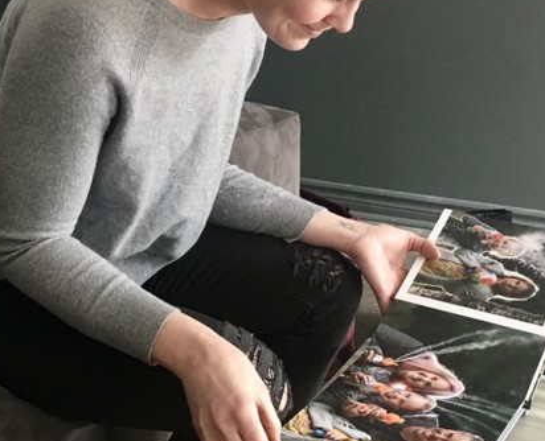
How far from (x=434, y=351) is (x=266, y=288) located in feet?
1.00

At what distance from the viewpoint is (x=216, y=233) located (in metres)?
1.34

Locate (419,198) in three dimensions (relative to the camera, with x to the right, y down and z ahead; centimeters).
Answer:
(39, -6, 268)

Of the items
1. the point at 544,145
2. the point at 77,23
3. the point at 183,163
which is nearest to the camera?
the point at 77,23

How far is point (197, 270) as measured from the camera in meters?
1.29

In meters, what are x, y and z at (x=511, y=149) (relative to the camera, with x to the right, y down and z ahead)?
(0.61, -0.18, 2.56)

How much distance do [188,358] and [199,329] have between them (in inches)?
1.2

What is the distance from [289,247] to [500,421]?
441 mm

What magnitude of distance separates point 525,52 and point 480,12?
15cm

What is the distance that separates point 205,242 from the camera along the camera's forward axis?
52.1 inches

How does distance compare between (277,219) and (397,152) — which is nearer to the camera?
(277,219)

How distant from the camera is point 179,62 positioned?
107cm

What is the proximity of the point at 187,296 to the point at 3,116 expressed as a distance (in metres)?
0.39

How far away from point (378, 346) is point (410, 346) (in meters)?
0.03

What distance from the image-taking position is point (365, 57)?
8.64ft

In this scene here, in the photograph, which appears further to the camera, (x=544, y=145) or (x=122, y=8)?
(x=544, y=145)

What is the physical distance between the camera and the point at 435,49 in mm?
2562

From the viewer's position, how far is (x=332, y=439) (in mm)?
891

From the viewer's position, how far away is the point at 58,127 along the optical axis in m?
0.96

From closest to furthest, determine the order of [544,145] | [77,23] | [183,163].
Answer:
[77,23]
[183,163]
[544,145]

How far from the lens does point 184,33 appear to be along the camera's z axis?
1.07 metres

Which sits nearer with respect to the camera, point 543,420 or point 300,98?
point 543,420

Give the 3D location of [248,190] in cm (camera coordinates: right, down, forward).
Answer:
(-3, -4, 135)
